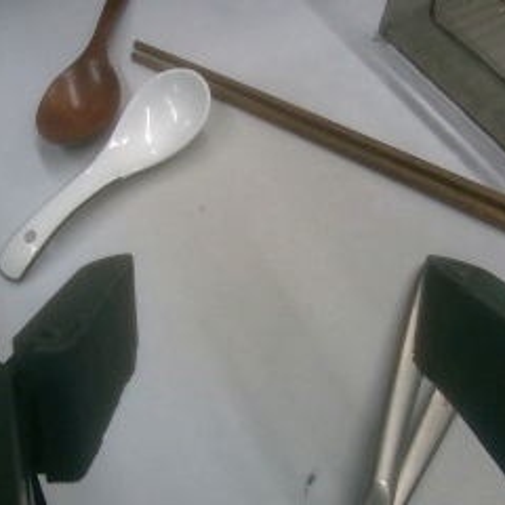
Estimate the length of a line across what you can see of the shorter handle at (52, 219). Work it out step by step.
Physical size ≈ 6.9 cm
Edges: (1, 272), (107, 164)
Size in the image = √((107 - 1)² + (272 - 164)²) = 151 px
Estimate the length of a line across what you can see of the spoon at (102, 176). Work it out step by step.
Physical size ≈ 13.4 cm
Edges: (4, 275), (200, 79)
Size in the image = √((200 - 4)² + (275 - 79)²) = 277 px
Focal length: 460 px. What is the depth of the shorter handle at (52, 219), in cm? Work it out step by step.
Distance = focal length × physical size / size in the image = 460 × 6.9 / 151 = 21.0 cm
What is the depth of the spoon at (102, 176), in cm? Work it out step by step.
Distance = focal length × physical size / size in the image = 460 × 13.4 / 277 = 22.3 cm
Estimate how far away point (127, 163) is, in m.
0.223
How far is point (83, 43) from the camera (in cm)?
27.7
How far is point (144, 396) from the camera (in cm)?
18.4
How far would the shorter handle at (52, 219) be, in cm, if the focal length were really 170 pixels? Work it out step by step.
Distance = focal length × physical size / size in the image = 170 × 6.9 / 151 = 7.8 cm
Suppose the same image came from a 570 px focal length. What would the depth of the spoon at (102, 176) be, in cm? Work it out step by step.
Distance = focal length × physical size / size in the image = 570 × 13.4 / 277 = 27.6 cm
